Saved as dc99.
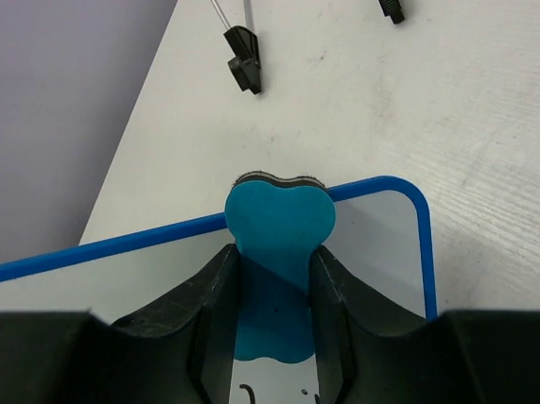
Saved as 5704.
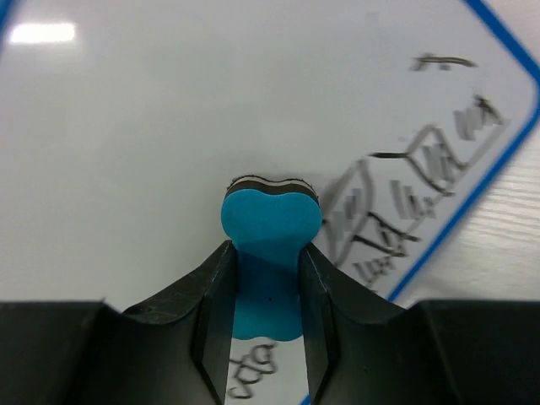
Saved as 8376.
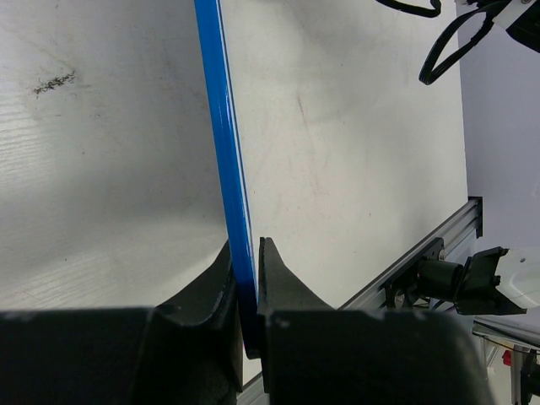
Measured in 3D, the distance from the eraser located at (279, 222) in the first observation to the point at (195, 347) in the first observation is 5.7 cm.
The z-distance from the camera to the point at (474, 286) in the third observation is 45.2 cm.
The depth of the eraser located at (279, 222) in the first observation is 12.8 cm.
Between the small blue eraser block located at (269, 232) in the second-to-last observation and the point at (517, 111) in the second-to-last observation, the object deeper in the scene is the point at (517, 111) in the second-to-last observation.
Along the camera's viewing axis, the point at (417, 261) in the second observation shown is 17.8 cm out.
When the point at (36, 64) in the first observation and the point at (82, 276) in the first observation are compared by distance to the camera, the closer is the point at (82, 276) in the first observation.
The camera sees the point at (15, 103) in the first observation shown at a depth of 48.9 cm.
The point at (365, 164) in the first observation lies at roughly 28.2 cm from the camera.
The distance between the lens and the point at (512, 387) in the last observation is 117.7 cm.
